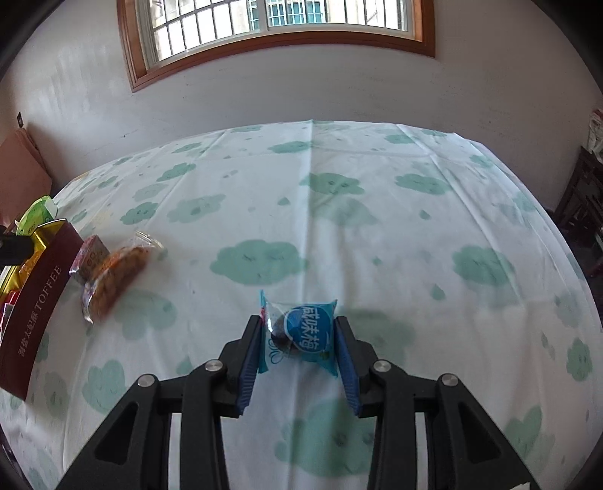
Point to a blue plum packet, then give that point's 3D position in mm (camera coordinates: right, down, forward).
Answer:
(301, 332), at (2, 33, 103)

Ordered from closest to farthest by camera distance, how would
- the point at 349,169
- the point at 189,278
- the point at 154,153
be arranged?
the point at 189,278 → the point at 349,169 → the point at 154,153

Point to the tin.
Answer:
(38, 301)

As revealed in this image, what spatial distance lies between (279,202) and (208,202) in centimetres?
8.0

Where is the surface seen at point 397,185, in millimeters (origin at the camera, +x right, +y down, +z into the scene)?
(109, -81, 223)

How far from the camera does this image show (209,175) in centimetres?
27.4

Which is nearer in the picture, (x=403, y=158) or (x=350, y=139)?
(x=403, y=158)

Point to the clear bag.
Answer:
(116, 271)

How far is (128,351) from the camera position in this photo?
0.124m

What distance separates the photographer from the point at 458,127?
821 mm

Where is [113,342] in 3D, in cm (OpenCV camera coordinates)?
(-14.2, 6.3, 12.8)

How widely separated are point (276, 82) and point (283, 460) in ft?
3.825

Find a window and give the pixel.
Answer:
(279, 22)

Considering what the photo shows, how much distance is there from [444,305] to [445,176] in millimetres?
195

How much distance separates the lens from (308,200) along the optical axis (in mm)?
214

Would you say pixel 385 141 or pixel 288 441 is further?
pixel 385 141

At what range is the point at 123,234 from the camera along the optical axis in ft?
0.706

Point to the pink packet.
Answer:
(90, 256)

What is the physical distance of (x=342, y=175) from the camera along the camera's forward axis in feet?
0.796

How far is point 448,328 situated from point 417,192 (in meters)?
0.153

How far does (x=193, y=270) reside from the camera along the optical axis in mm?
168

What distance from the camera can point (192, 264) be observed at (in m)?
0.173
